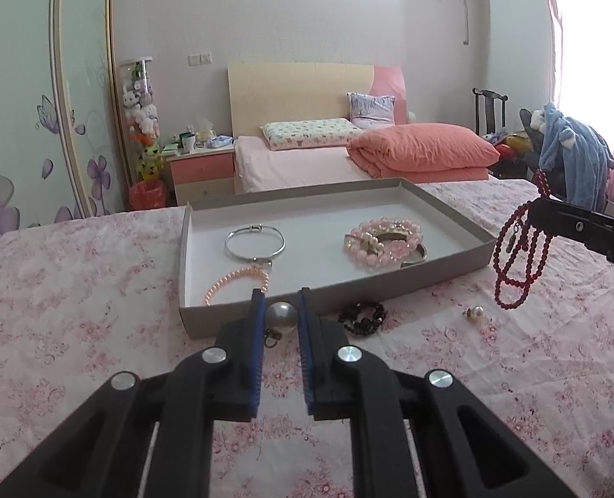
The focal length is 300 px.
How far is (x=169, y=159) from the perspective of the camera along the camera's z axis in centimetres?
175.8

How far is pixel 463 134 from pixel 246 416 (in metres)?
1.620

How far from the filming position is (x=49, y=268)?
0.910 ft

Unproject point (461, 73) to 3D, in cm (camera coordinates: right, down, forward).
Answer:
(164.0, -173.4, 236.0)

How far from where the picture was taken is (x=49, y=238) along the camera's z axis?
340 mm

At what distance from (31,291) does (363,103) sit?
231.1 centimetres

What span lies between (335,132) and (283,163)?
51.2 cm

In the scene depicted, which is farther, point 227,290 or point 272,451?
point 227,290

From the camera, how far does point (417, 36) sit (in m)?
2.063

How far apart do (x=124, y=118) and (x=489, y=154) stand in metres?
2.410

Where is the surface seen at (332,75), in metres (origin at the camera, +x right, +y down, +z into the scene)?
(0.226, -1.336, 2.031)

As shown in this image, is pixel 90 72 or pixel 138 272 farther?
pixel 90 72

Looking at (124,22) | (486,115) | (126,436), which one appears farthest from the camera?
(486,115)

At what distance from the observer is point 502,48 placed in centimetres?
199.7

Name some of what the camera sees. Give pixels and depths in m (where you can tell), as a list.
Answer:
- pink flowered spread [40, 297]: 0.232 m
- pearl earring [281, 315]: 0.116 m
- folded coral quilt [423, 152]: 1.216 m
- pink pearl bracelet [234, 280]
- grey tray [331, 295]: 0.234 m
- black bead bracelet [363, 318]

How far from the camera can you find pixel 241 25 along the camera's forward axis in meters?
1.697

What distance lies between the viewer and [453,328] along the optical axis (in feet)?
0.755

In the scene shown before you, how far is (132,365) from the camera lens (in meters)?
0.189
